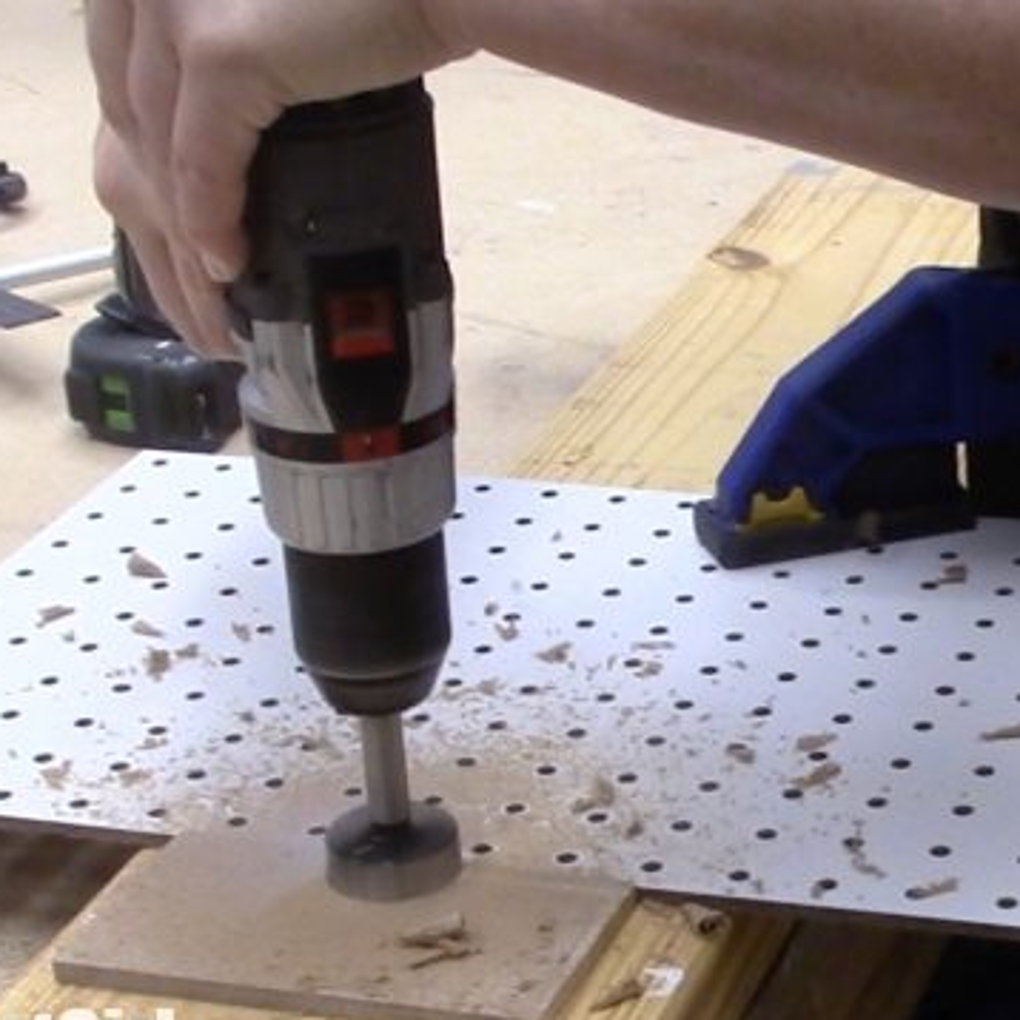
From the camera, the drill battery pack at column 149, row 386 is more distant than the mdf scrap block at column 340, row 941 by 0.47 m.
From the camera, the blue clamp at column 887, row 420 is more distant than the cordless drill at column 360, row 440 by 0.30 m.
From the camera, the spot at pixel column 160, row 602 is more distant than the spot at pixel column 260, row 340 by 0.29 m.
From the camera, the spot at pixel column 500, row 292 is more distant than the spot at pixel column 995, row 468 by 0.39 m.
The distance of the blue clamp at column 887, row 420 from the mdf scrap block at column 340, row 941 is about 0.32 m.
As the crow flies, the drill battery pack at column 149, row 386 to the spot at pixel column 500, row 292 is 0.25 m.
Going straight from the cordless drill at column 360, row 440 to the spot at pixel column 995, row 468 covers 0.41 m.
